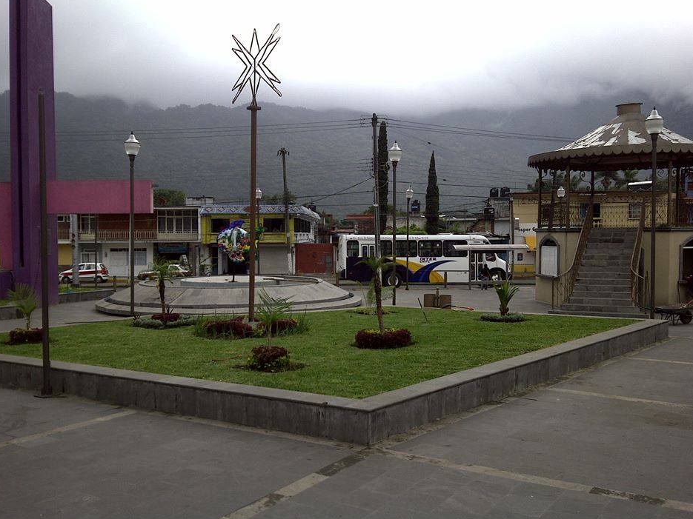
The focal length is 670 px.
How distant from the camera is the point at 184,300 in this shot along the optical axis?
2119 centimetres

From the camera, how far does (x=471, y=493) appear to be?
595cm

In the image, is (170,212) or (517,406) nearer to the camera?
(517,406)

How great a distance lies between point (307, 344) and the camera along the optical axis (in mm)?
13183

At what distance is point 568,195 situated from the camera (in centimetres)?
2341

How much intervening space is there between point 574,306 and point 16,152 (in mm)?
19299

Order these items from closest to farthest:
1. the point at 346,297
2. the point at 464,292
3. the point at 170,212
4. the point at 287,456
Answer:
the point at 287,456
the point at 346,297
the point at 464,292
the point at 170,212

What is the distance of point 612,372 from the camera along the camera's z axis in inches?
462

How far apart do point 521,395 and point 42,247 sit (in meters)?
7.75

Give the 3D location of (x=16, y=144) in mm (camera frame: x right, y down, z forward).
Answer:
(-11486, -4000, 23296)

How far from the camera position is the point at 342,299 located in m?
23.4

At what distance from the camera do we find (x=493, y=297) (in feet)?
95.2

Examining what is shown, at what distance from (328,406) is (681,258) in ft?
61.4

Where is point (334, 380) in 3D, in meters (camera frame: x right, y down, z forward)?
(-0.17, 1.73, 9.55)

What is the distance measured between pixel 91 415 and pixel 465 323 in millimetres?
9506

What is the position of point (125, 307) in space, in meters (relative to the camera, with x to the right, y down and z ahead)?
(-7.19, 1.57, 21.76)

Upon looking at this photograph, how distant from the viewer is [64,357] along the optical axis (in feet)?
40.3

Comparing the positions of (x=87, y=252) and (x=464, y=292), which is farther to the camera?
(x=87, y=252)

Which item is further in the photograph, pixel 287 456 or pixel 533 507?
pixel 287 456

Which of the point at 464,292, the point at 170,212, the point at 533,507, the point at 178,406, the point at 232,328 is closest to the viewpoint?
the point at 533,507

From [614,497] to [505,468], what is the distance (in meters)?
1.09

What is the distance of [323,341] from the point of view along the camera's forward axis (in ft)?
44.4

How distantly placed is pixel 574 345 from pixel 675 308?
25.8ft
